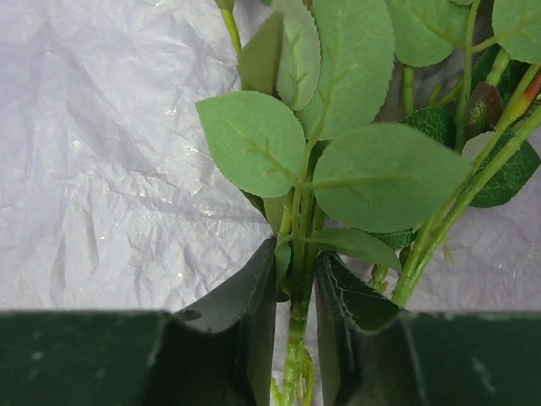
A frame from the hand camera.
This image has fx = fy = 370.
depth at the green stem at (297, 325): 13.0cm
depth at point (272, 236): 14.8cm
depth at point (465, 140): 10.7cm
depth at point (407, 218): 9.9cm
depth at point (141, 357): 3.3cm
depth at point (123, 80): 14.0cm
